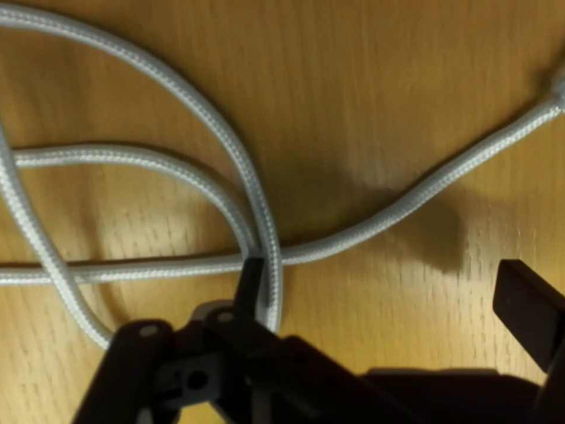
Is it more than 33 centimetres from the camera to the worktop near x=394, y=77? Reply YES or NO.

NO

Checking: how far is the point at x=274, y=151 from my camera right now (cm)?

about 16.2 centimetres

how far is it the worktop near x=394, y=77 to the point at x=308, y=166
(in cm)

about 4.5 centimetres

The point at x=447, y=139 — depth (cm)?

about 16.5 centimetres

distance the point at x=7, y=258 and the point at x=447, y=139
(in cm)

about 17.2 centimetres

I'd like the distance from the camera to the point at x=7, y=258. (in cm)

about 16.6 centimetres

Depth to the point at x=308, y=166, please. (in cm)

about 16.4 centimetres

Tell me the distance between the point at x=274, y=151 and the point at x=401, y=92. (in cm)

about 5.2 centimetres

